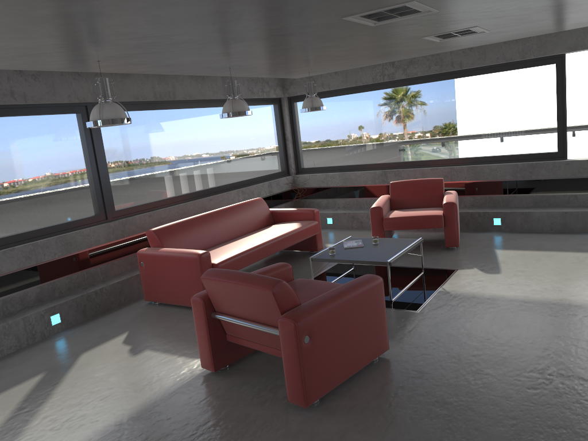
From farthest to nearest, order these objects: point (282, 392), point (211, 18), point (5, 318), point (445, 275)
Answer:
point (445, 275)
point (5, 318)
point (282, 392)
point (211, 18)

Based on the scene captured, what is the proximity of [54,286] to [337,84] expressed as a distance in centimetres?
568

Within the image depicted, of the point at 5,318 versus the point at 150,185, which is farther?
the point at 150,185

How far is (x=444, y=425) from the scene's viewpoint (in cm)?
309

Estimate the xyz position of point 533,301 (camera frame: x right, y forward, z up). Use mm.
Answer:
(2278, 4851, -769)

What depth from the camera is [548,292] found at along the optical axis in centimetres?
502

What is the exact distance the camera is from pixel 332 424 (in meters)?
3.24

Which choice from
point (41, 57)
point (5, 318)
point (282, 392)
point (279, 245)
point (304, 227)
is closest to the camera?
point (282, 392)

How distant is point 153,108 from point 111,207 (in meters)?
1.55

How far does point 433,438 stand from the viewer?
2.99 metres

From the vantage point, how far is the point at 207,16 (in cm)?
330

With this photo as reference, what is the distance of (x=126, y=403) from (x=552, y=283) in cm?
424

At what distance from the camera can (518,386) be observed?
3422 mm

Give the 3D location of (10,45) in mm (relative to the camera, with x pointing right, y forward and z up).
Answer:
(-1923, 3455, 1190)

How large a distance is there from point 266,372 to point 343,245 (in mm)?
2410

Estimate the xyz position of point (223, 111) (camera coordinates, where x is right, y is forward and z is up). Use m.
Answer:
(-0.83, 5.96, 1.27)

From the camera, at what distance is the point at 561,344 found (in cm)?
394

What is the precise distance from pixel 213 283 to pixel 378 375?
1.41 m

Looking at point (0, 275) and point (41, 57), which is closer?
point (41, 57)

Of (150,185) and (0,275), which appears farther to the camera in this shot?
(150,185)

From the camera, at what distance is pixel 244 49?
4734 millimetres

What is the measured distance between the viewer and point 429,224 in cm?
686

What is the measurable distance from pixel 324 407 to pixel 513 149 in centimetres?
591
